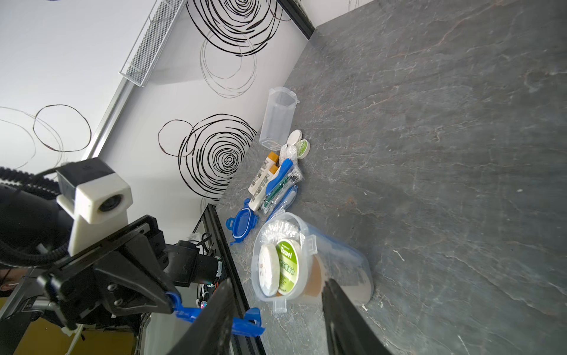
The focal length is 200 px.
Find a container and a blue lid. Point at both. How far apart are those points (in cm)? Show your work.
Container: pixel (282, 98), depth ≈ 53.0 cm
Blue lid: pixel (241, 224), depth ≈ 54.0 cm
Difference in the image plane ≈ 33.7 cm
Depth difference = 54.0 − 53.0 = 1.0 cm
Straight-line distance = √(difference in the image plane² + depth difference²) = √(33.7² + 1.0²) = 33.7 cm
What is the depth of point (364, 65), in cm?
42.2
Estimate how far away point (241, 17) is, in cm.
65.3
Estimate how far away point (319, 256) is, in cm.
19.4
